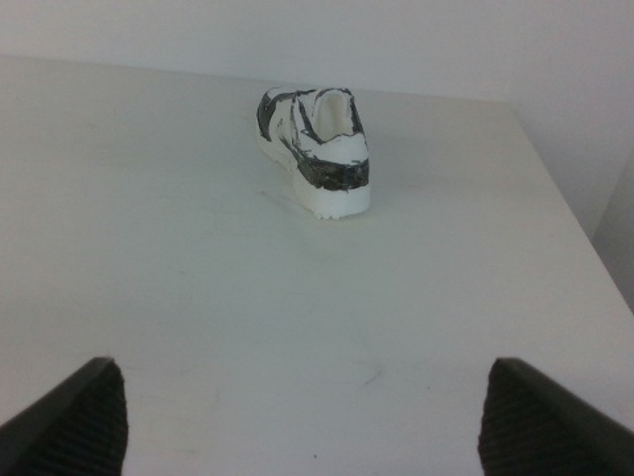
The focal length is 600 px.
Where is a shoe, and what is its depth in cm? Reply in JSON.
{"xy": [312, 140], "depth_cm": 39.3}
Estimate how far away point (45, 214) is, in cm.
39.8
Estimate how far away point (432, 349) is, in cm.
32.8
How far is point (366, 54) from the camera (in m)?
0.60
